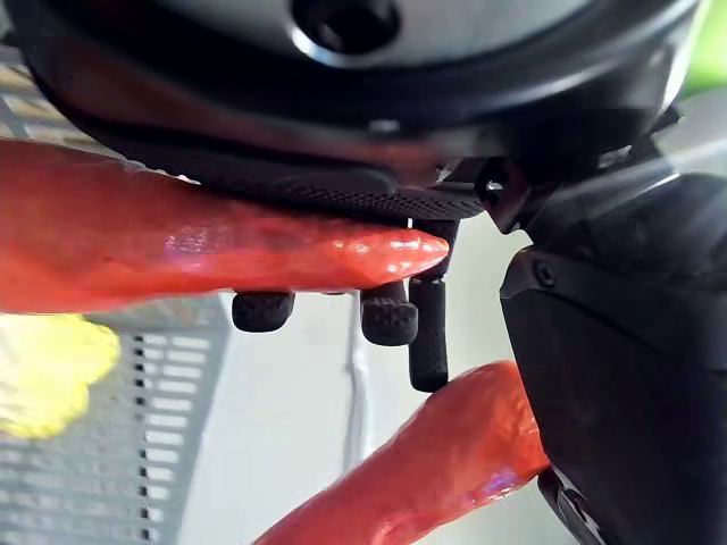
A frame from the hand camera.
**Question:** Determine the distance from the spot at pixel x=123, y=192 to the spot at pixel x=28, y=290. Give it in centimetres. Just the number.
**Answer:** 2.4

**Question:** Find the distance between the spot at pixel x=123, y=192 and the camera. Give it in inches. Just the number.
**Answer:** 2.6

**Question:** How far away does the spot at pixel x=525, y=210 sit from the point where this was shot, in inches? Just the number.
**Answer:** 2.4

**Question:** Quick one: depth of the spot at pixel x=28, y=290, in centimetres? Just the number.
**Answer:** 6.1

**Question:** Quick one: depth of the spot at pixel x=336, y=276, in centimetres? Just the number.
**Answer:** 8.1

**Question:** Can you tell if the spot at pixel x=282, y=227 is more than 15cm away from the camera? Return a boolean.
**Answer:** false

